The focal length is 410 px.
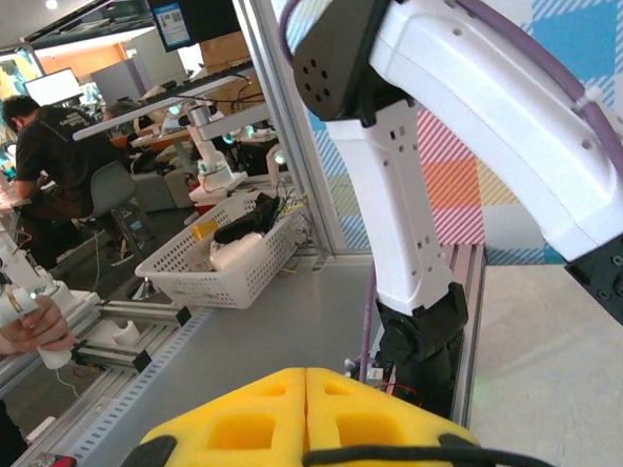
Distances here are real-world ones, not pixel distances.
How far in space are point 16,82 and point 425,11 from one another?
378.2 centimetres

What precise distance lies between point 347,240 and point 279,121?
267 mm

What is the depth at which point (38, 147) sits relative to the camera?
224.8 cm

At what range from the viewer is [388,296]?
41.2 cm

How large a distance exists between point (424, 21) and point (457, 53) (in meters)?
0.03

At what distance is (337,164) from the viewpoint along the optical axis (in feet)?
2.46

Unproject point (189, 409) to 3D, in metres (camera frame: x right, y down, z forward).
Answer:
(-0.173, 0.250, 0.579)

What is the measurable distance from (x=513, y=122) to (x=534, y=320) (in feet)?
1.31

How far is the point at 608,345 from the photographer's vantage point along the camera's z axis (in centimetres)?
47.9

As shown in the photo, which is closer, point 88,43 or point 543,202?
point 543,202

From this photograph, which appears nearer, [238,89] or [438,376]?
[438,376]

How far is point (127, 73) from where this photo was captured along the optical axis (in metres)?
4.30

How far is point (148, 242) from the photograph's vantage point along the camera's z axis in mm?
3118

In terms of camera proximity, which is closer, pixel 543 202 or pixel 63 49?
pixel 543 202

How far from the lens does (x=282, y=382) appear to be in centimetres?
8.3

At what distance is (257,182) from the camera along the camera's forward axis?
1.36 meters

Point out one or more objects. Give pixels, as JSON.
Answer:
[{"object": "dark cable", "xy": [441, 457]}]

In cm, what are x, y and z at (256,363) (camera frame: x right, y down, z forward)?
(-8.4, 19.7, 62.3)
